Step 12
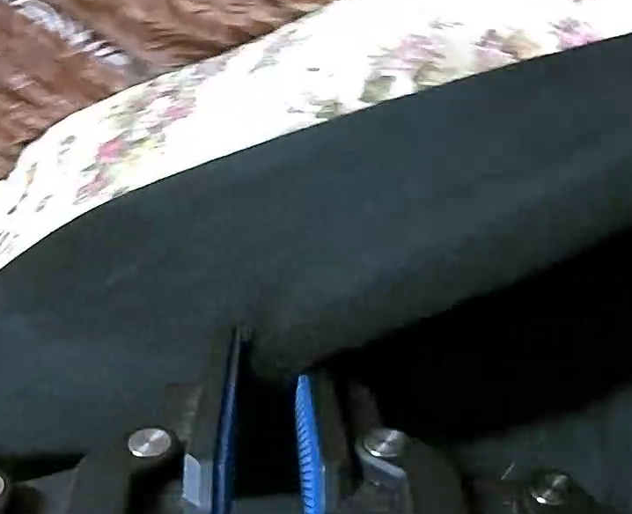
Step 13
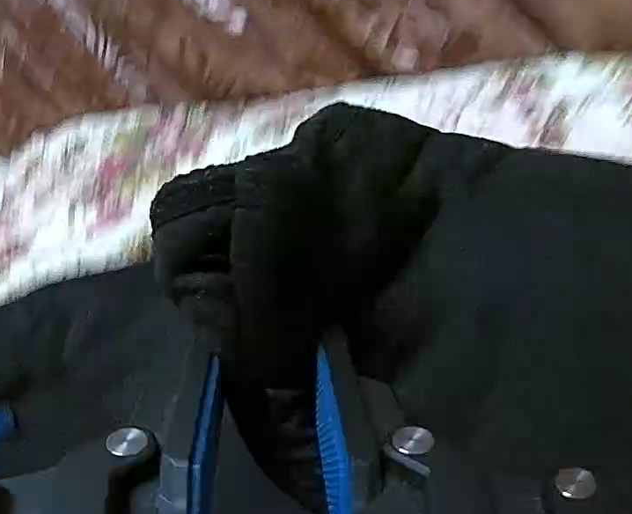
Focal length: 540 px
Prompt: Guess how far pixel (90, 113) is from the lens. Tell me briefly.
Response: 75.4 centimeters, roughly.

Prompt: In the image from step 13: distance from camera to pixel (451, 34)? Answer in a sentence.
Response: It's 53.8 centimeters away.

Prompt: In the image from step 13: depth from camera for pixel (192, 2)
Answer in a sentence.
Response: It's about 56.2 centimeters away.

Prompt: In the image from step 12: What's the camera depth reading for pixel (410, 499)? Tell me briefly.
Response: 7.1 centimeters or so.

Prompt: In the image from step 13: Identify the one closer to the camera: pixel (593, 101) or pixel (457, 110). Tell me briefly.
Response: Pixel (593, 101), it seems.

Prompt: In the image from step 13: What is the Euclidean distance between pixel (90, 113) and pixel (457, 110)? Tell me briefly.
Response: About 56.5 centimeters apart.

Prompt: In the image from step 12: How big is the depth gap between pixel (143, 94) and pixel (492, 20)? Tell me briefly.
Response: Roughly 32.9 centimeters.

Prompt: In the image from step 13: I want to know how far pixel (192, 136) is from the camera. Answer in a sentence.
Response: It's 62.0 centimeters away.

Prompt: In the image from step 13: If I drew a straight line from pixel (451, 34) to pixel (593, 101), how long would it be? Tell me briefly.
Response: Best guess: 20.3 centimeters.

